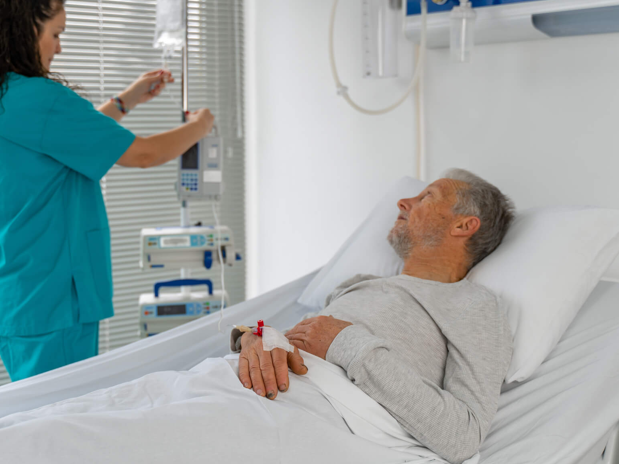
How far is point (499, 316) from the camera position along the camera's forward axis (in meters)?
1.38

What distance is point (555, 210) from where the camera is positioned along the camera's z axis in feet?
5.35

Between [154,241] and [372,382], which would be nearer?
[372,382]

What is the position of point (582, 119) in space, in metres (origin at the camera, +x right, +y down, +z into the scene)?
(0.77, -0.32, 1.79)

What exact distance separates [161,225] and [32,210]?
1152mm

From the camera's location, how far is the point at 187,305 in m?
2.17

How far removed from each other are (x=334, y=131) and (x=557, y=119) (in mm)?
977

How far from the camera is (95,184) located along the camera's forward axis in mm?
1929

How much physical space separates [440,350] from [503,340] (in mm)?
132

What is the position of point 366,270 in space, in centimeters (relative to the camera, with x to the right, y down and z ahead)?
(16, 11, 179)

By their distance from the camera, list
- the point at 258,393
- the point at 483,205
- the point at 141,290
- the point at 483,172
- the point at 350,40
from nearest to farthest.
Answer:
1. the point at 258,393
2. the point at 483,205
3. the point at 483,172
4. the point at 350,40
5. the point at 141,290

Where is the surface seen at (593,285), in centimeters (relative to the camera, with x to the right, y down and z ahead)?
(67, 13, 151)

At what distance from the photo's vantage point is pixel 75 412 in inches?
44.3

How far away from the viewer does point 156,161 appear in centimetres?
198

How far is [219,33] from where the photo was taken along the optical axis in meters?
2.99

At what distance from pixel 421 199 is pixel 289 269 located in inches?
52.6

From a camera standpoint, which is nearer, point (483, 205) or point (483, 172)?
point (483, 205)

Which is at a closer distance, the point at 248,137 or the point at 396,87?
the point at 396,87

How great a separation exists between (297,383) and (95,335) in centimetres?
97

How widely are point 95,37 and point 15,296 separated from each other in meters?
1.35

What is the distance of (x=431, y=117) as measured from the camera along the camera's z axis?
7.05 feet

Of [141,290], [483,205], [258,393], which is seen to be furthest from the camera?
[141,290]

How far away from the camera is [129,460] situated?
0.99m
